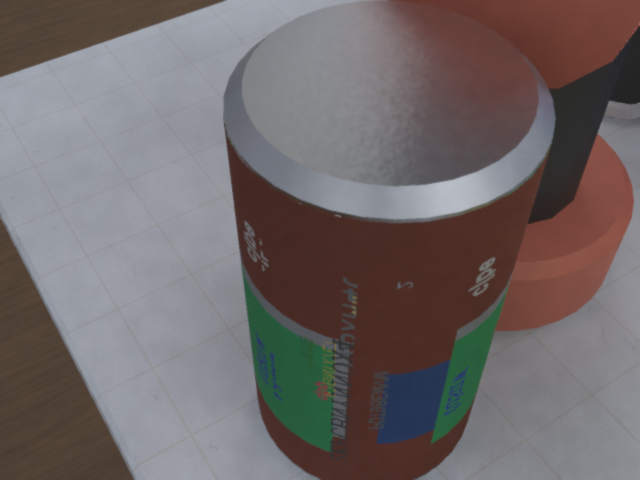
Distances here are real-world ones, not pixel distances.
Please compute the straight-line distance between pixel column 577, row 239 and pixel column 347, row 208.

5 inches.

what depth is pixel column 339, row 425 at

8 inches.

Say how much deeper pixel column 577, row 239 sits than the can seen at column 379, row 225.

4 inches.

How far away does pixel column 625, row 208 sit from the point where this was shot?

10 inches.

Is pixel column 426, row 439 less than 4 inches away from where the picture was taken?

No.

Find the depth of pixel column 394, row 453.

8 inches.

